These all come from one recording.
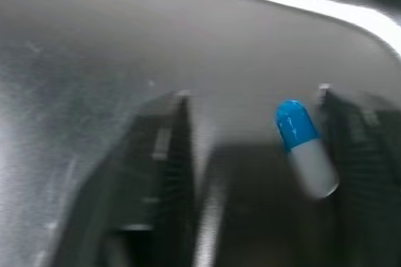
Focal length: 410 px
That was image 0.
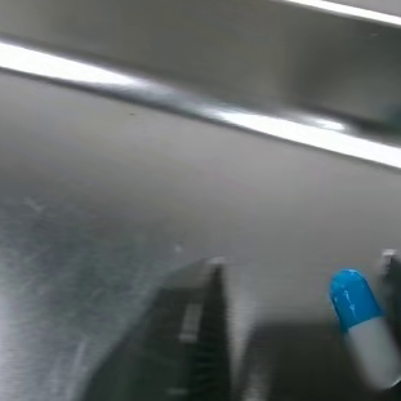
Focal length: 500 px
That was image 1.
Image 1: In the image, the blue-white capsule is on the right.
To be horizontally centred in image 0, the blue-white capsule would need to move left.
